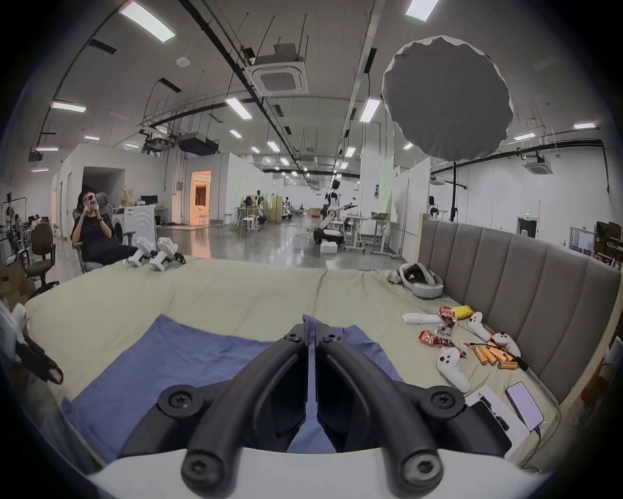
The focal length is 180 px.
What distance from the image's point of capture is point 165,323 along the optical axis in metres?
0.397

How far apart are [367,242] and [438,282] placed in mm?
4415

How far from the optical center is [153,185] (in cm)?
528.9

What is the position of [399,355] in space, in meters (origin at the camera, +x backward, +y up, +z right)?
(-0.395, -0.274, 0.229)

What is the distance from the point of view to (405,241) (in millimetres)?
3182

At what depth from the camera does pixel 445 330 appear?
0.461 metres

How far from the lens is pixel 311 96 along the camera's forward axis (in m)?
4.996

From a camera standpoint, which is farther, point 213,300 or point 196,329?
point 213,300

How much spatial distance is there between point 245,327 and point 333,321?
270 millimetres

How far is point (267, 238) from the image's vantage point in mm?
4853

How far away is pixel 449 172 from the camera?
6.995 m

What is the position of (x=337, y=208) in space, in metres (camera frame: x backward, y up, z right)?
(-4.073, 0.930, 0.582)

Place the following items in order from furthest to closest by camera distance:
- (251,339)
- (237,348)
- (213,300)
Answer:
(213,300)
(251,339)
(237,348)

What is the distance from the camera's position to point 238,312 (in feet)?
1.807

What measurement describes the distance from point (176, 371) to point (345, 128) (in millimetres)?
7515

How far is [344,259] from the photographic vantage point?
3.245 metres

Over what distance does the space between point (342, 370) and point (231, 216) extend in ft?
24.536

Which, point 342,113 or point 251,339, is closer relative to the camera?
point 251,339

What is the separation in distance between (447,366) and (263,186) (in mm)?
8037

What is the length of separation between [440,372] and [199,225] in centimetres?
747.9

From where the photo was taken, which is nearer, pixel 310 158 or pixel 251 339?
pixel 251 339

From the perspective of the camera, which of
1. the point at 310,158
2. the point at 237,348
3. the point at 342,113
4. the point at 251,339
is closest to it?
the point at 237,348

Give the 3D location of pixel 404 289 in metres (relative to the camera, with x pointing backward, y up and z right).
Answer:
(-0.798, -0.187, 0.443)
